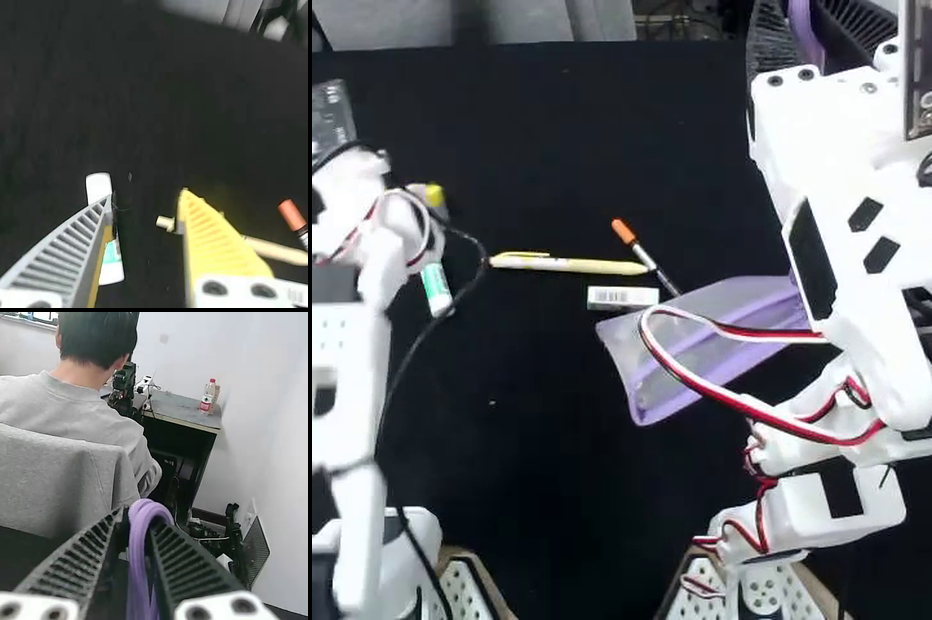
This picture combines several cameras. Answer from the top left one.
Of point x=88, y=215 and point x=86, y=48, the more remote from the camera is point x=86, y=48.
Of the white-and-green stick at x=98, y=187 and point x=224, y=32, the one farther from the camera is point x=224, y=32.
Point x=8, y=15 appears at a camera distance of 0.29m.
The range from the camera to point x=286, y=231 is 0.27m.
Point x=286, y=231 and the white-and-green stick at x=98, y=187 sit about 0.17m from each other.
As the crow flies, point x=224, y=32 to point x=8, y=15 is 0.23m.
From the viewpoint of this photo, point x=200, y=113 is 0.29m away.
